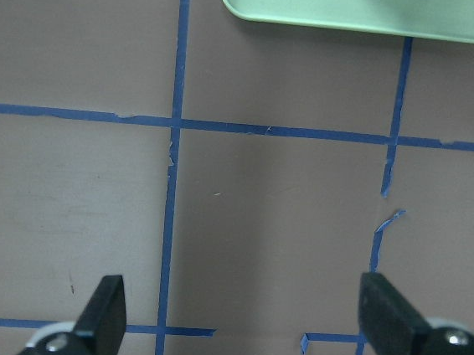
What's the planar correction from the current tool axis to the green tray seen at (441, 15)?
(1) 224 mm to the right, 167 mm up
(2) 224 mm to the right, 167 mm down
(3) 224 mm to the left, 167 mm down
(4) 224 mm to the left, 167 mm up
1
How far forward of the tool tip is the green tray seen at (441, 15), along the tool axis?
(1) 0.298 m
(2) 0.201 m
1
